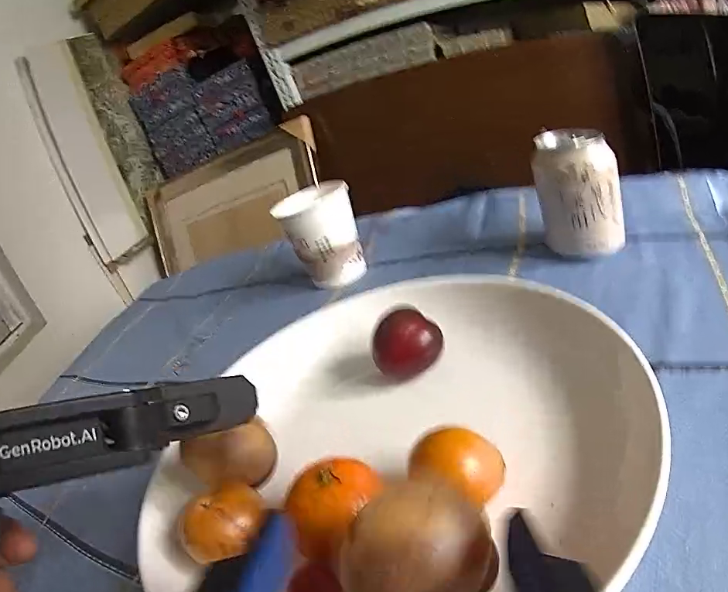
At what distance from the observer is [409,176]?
123.8 cm

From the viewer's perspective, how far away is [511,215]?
17.14 inches

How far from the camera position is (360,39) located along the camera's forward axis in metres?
1.164

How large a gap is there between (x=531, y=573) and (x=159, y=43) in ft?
5.903

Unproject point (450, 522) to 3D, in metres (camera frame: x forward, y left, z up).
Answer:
(0.094, -0.019, -0.049)

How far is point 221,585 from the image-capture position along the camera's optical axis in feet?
0.251

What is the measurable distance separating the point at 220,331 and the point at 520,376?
30.7 cm

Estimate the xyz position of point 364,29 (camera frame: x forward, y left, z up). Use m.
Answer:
(1.107, 0.012, 0.705)

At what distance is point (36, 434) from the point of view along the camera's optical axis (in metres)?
0.099

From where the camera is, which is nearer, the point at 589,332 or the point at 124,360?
the point at 589,332

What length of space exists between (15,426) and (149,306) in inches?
21.86

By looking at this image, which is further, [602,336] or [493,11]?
[493,11]

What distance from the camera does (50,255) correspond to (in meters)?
1.263

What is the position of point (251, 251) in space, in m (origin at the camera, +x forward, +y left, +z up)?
(0.630, 0.151, 0.063)

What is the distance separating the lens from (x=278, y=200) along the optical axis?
1.336 m

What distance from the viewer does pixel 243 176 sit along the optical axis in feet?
4.484

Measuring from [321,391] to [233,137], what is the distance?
4.489 ft

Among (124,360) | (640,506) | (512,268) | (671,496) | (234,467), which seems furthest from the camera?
(124,360)

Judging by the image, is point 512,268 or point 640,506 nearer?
point 640,506

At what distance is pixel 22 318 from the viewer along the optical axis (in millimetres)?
1216

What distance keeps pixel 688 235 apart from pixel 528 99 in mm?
834

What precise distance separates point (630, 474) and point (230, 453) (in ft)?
0.560

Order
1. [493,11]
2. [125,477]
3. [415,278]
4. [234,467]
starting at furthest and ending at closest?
[493,11] → [415,278] → [125,477] → [234,467]
